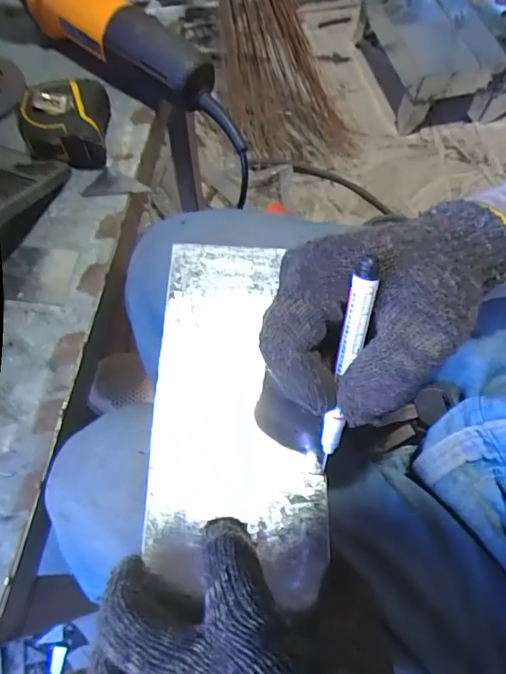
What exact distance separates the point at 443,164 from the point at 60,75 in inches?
36.94

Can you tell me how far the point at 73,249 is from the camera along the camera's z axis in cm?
42.4

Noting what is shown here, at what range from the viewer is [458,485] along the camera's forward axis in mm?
306

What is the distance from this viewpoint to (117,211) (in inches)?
17.55

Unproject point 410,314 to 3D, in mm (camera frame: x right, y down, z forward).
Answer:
(69, -10, 213)

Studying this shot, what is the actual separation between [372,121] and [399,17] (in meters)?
0.33

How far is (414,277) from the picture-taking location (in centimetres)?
21.8

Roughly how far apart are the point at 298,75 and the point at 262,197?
0.32 m

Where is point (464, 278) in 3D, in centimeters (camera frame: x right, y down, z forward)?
(9.8, -2.7, 22.6)

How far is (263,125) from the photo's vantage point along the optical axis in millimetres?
1191

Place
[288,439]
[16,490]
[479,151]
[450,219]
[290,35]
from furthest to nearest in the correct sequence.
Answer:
[479,151]
[290,35]
[16,490]
[288,439]
[450,219]

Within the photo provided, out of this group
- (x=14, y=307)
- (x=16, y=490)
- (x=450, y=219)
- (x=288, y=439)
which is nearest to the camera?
(x=450, y=219)

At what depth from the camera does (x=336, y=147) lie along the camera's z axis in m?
1.20

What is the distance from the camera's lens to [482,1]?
1280 mm

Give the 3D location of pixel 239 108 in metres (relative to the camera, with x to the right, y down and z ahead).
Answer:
(-0.033, -0.557, 1.193)

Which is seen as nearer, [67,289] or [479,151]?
[67,289]

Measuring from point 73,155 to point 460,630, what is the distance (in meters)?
0.46

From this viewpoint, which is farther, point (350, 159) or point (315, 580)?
point (350, 159)

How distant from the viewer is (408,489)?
0.31 metres

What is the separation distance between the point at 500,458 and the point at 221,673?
0.21 m

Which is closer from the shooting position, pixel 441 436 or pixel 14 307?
pixel 441 436

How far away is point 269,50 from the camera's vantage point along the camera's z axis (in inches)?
43.69

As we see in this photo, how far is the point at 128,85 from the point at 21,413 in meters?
0.34
